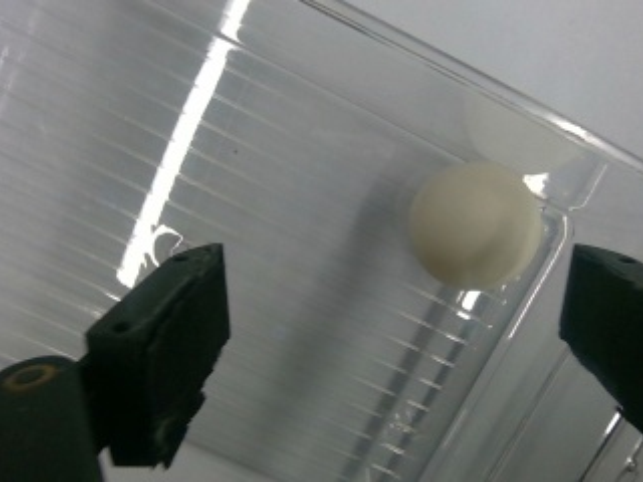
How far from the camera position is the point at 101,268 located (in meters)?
0.177

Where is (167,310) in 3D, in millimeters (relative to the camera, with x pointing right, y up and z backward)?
(-26, -12, -76)

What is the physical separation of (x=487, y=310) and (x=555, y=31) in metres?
0.107

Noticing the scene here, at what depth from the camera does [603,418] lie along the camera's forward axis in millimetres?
175

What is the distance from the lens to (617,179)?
0.517ft

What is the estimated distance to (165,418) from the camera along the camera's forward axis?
0.074 m

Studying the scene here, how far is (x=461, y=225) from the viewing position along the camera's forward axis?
0.482 feet

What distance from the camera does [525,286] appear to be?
167 mm

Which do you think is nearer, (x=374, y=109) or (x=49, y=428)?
(x=49, y=428)

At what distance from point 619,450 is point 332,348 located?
5.23 inches

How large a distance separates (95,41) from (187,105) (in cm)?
3.9

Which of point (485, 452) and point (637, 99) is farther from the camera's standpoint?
point (485, 452)

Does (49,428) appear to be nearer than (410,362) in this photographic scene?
Yes

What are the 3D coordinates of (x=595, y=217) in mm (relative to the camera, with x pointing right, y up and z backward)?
(107, 9, -161)

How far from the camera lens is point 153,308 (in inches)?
2.98

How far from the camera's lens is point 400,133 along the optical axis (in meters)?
0.160

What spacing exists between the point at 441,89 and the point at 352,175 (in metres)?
0.045
